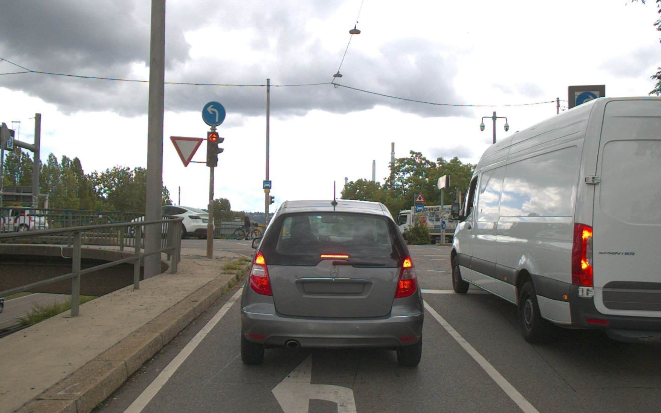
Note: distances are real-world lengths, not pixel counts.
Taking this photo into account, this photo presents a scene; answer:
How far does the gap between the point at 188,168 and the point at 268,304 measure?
35.4 feet

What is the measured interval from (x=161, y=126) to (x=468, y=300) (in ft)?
21.8

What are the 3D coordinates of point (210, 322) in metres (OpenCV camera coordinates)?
(-1.54, 1.42, 7.84)

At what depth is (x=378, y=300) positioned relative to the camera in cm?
548

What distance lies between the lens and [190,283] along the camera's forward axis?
10480mm

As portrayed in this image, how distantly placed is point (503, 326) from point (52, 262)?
14765 millimetres

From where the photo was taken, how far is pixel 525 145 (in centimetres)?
808

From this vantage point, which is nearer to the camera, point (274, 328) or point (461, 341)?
point (274, 328)

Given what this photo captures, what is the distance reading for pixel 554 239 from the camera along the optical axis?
6542 mm

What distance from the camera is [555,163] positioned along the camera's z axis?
6.79m

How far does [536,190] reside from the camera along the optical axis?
729 cm

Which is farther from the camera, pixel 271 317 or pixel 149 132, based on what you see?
pixel 149 132

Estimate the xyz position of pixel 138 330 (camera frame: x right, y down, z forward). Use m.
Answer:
(-2.01, 1.24, 6.41)

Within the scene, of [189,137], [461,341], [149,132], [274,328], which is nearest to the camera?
[274,328]

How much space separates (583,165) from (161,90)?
8.56m

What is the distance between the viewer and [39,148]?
41464 mm

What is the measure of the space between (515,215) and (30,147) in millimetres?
39157

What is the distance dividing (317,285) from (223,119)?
36.2ft

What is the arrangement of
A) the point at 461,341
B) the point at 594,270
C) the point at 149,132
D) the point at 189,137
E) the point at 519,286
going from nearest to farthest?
the point at 594,270 → the point at 461,341 → the point at 519,286 → the point at 149,132 → the point at 189,137

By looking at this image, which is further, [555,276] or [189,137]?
[189,137]

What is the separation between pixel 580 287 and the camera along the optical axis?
5.93 meters

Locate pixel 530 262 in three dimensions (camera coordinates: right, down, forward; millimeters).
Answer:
(2389, 644, 7205)

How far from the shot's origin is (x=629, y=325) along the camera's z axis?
5.35 m
